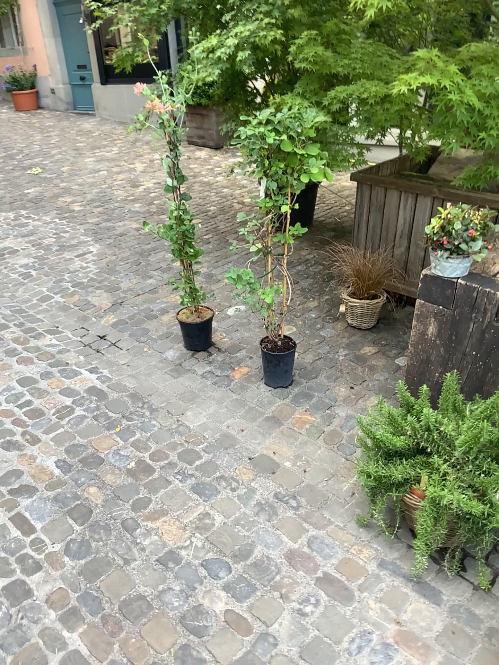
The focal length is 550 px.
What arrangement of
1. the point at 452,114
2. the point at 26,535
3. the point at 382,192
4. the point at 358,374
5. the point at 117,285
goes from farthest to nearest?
the point at 117,285 → the point at 382,192 → the point at 358,374 → the point at 452,114 → the point at 26,535

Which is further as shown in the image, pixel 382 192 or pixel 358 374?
pixel 382 192

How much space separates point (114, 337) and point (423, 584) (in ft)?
6.90

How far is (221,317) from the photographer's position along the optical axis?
342 centimetres

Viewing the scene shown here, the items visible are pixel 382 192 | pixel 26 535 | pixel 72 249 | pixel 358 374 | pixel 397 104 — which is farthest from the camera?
pixel 72 249

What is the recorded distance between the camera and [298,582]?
5.65ft

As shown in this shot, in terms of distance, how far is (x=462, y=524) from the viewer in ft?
5.68

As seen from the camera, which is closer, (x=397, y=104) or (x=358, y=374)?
(x=397, y=104)

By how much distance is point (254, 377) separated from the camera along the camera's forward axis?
2.82 meters

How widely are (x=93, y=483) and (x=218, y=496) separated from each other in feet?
1.59

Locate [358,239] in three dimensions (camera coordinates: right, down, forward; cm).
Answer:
(70, -54, 349)

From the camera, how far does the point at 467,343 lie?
203 centimetres

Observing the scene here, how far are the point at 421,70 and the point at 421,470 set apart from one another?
1.40m

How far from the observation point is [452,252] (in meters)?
1.96

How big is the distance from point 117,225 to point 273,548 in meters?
3.71

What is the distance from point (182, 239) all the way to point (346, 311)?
1.04 m

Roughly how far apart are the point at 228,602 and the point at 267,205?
151 centimetres

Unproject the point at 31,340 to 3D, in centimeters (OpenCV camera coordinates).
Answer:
(-124, 9, 316)

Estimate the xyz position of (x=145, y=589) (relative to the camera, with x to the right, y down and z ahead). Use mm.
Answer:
(-316, 813, 1698)

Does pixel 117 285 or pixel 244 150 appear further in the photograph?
pixel 117 285

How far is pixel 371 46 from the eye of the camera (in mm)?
3020

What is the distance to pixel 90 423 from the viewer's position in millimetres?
2455

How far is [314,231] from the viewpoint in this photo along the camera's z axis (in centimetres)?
475
